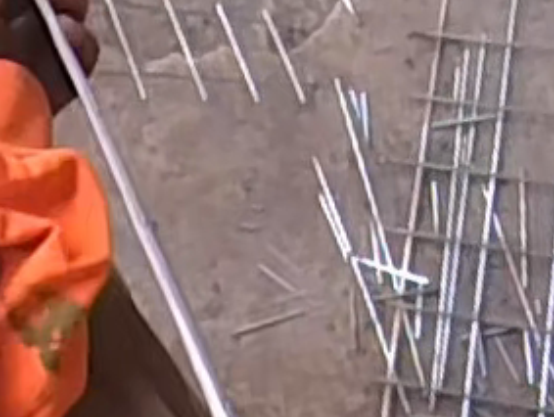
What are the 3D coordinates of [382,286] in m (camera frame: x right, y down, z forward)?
(0.077, 0.056, 0.869)

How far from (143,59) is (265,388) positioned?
0.282 m

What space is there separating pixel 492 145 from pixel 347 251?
0.454 ft

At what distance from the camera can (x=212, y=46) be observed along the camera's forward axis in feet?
3.091

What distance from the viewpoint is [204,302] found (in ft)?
2.873

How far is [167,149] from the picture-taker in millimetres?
919

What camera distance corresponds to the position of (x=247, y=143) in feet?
3.007

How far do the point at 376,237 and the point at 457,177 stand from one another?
78 mm

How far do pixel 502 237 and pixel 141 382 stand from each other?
21.48 inches

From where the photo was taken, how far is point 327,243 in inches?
34.85

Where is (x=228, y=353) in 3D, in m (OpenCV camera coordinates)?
(-0.035, 0.104, 0.865)

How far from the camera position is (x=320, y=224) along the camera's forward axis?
0.892m

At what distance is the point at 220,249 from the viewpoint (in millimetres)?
889

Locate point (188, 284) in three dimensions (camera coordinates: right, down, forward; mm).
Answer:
(-65, 56, 885)

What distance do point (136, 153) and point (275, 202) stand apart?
0.115 metres

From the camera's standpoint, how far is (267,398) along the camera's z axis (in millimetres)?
855

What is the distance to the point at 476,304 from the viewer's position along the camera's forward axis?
863 mm

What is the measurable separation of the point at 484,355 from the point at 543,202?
12.5cm
